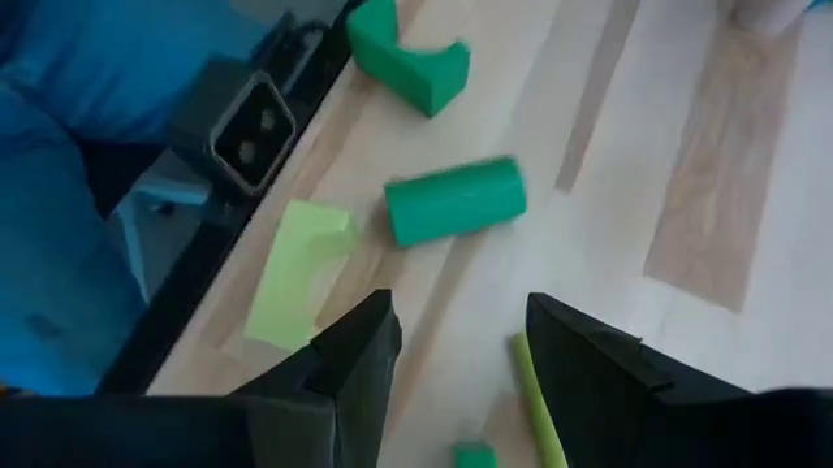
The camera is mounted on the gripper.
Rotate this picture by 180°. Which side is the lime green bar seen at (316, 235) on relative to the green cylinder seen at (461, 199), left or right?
right
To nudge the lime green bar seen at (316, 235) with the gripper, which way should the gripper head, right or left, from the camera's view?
left
